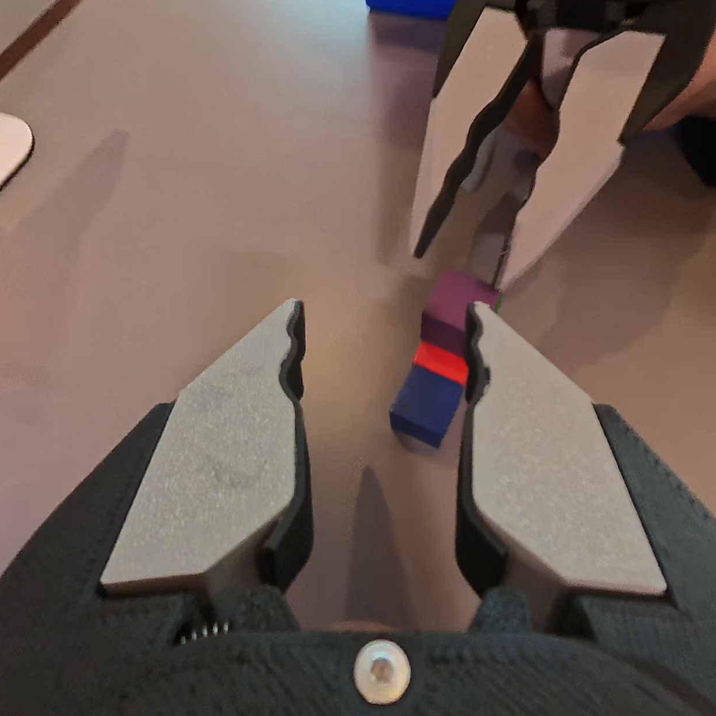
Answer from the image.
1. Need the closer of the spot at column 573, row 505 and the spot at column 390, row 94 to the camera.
spot at column 573, row 505
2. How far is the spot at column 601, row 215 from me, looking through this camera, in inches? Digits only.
10.2
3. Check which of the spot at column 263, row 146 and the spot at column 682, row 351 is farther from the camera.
spot at column 263, row 146
